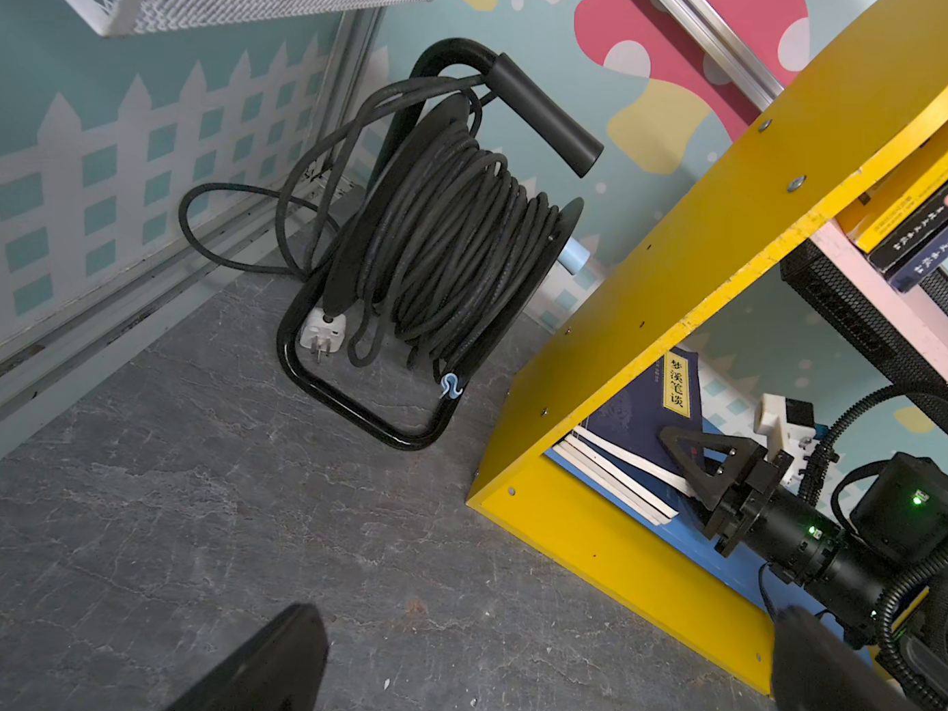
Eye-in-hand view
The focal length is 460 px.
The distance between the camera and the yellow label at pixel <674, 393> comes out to 481 mm.
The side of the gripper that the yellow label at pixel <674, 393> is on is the right.
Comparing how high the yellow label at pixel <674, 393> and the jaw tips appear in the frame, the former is higher.
